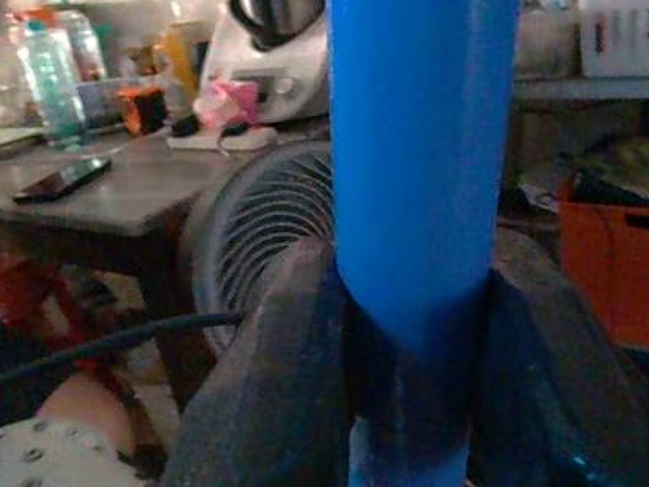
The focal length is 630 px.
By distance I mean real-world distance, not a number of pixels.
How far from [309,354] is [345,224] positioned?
0.017 m

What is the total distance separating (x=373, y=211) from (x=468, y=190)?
0.44 inches

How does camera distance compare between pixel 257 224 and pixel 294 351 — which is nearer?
pixel 294 351

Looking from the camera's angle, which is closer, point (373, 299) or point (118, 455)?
point (373, 299)

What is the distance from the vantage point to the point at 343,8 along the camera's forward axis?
6.6 centimetres

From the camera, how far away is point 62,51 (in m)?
1.270

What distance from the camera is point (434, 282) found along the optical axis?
0.074m

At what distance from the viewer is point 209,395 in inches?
2.55

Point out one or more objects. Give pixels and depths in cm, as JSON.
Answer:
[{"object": "blue handle", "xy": [424, 101], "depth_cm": 6.5}]

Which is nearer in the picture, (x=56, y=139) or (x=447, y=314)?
(x=447, y=314)

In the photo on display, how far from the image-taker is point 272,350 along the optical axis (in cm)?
6.7

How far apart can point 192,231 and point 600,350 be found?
22.40 inches

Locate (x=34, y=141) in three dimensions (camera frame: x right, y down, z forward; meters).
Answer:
(-0.616, -0.218, 1.361)

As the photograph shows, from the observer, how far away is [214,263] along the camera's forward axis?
616mm

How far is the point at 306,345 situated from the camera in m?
0.068

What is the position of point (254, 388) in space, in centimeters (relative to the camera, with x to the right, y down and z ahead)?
(-0.7, 1.4, 6.2)

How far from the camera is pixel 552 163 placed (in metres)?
0.982

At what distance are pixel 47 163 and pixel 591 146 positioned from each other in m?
0.960
